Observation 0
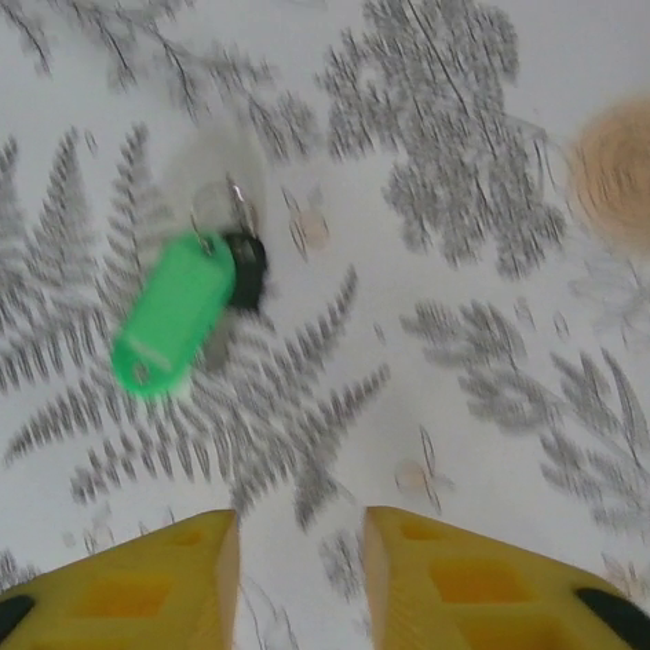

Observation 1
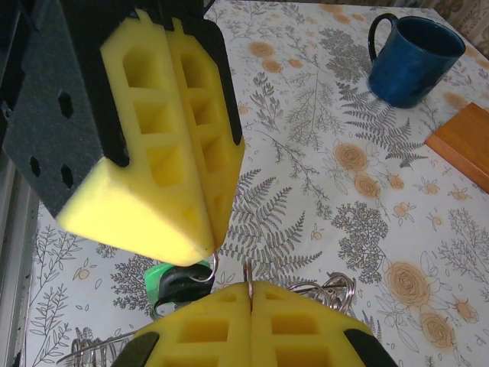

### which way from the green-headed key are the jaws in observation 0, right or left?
Right

